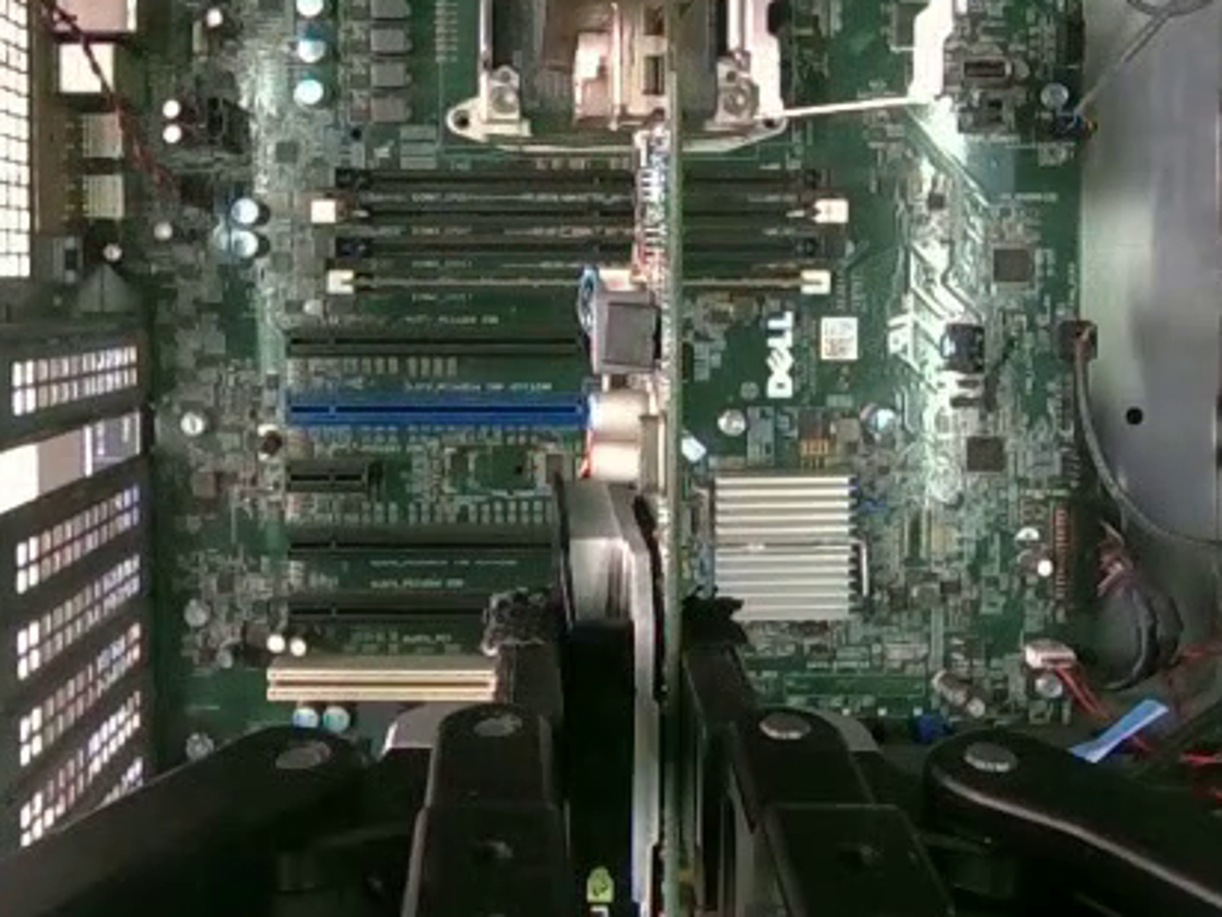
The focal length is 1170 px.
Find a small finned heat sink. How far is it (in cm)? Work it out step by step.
Location: (781, 541)
Edges: (785, 476), (785, 621)
Apparent size = 621 - 476 = 145 px
True size ~ 4.5 cm
Distance from the camera = focal length * true size / apparent size = 1170 * 4.5 / 145 = 36.3 cm
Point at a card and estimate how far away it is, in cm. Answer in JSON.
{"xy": [615, 618], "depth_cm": 14.3}
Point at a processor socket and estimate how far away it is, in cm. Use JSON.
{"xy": [742, 28], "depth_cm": 34.8}
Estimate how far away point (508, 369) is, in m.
0.356
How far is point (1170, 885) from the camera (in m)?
0.084
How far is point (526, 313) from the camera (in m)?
0.356
